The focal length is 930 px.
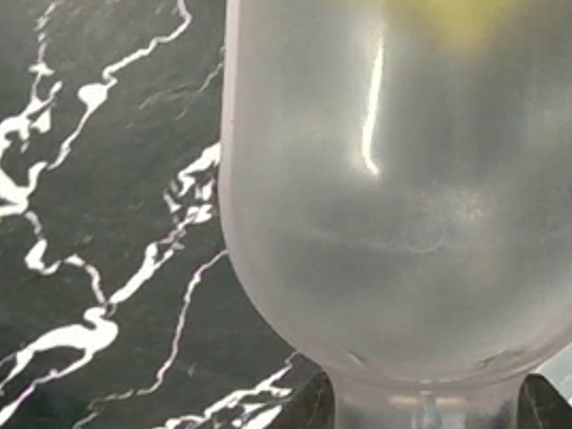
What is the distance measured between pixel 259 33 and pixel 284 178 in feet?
0.059

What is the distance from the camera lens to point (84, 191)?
28.6 centimetres

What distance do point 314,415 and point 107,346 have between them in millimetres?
218

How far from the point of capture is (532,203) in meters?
0.111

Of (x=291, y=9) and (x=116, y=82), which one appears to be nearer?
(x=291, y=9)

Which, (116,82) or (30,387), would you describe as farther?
(30,387)

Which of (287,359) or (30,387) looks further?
(287,359)

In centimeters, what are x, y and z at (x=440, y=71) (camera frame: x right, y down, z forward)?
(1.9, -1.7, 11.0)

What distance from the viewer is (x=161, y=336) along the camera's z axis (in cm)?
33.0

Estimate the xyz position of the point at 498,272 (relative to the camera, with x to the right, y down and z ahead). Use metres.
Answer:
(0.026, 0.007, 0.112)

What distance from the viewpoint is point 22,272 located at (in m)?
0.298

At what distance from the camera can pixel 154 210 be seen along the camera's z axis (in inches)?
11.69

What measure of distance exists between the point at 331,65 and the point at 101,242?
19.8 centimetres

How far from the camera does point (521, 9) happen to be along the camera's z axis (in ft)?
0.360

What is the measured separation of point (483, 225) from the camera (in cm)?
11.1

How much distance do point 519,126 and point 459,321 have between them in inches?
0.98

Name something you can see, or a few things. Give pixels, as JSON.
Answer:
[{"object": "clear scoop", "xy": [427, 129]}]

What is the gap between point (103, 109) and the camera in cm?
27.1
